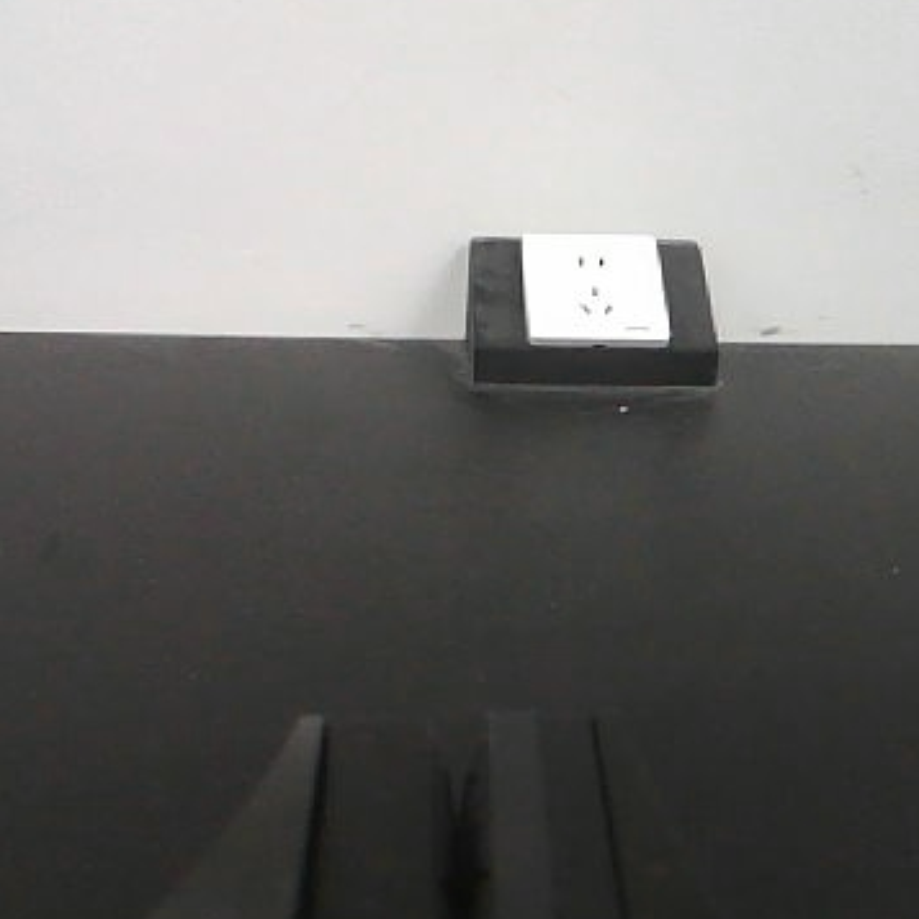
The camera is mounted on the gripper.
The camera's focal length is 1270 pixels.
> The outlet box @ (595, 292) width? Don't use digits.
eight centimetres
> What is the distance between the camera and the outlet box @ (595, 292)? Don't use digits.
seventy-six centimetres
